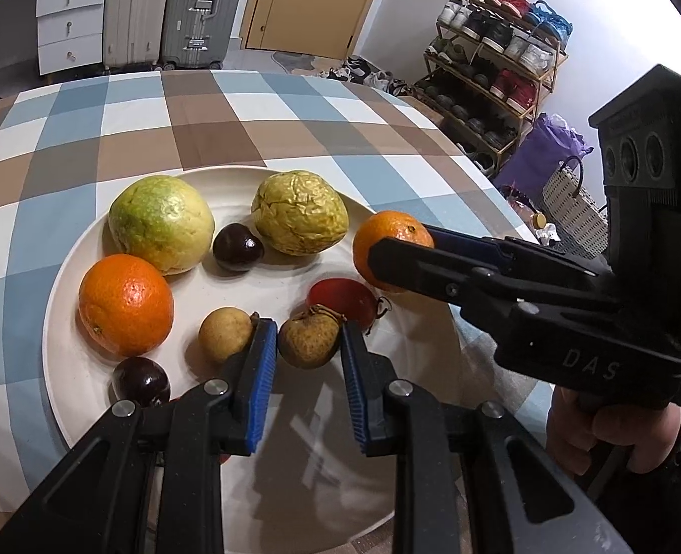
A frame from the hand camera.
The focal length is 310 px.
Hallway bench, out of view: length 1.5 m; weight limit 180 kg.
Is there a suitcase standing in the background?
Yes, there is a suitcase standing at the back of the room.
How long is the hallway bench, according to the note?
1.5 m
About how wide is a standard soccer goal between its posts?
A standard soccer goal is about 7.32 metres wide between its posts.
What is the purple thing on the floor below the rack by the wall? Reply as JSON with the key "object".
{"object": "bag"}
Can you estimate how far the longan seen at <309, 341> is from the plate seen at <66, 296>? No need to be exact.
around 11cm
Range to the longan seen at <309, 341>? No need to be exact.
around 12cm
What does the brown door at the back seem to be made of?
It seems to be made of wood.
